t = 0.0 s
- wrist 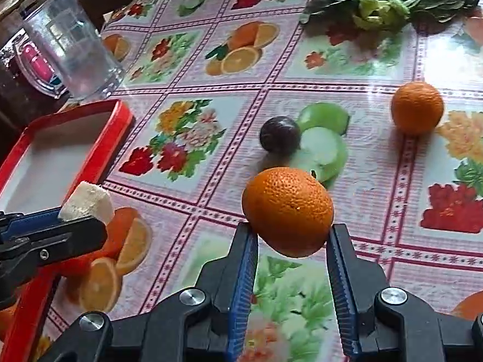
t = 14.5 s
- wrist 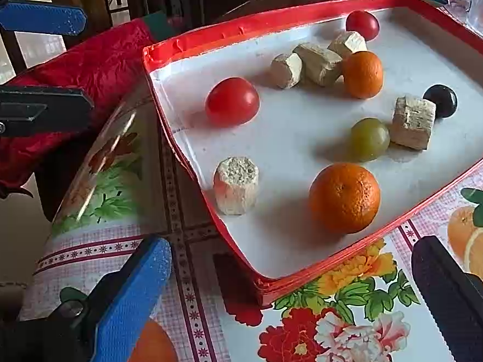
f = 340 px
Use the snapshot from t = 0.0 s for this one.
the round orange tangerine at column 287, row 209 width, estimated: 3.5 centimeters
